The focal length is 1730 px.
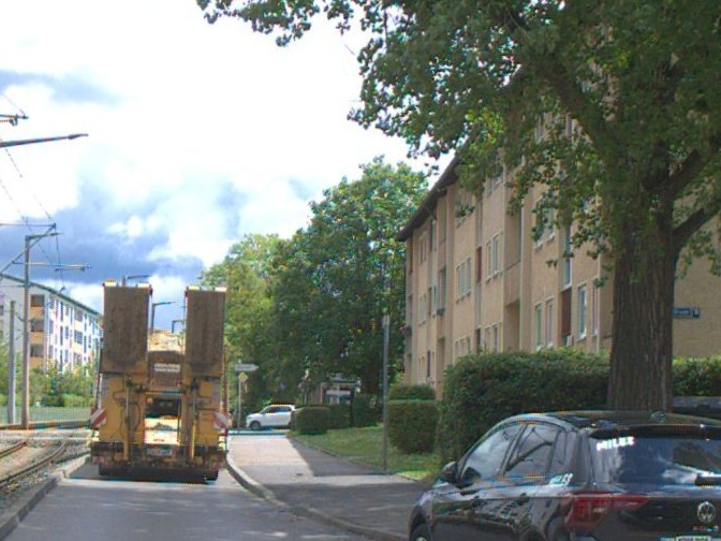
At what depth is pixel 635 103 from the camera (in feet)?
68.6

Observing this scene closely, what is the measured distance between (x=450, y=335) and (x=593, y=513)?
194 feet

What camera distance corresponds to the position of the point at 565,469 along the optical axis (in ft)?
35.4

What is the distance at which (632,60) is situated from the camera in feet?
79.3

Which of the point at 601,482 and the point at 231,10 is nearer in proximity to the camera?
the point at 601,482

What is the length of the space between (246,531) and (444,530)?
25.9ft

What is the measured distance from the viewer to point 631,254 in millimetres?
24854

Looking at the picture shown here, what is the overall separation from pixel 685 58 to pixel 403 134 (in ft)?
20.3

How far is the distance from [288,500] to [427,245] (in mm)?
54279

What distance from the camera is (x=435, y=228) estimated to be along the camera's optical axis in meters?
77.8

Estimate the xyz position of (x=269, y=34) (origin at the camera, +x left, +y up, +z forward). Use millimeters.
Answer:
(1320, 3220, 25139)

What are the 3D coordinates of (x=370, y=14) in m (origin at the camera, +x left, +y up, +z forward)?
(-0.10, 2.94, 21.33)

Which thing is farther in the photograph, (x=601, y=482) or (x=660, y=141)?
(x=660, y=141)

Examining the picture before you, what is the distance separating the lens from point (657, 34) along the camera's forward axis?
23431 millimetres

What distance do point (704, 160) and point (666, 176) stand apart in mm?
1963

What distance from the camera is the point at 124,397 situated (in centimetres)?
3141

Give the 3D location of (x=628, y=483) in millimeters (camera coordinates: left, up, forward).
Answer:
(-1582, -1211, 10470)

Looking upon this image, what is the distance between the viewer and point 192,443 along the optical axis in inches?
1238

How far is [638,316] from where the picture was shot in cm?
2478

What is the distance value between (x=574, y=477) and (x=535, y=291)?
38.6 meters
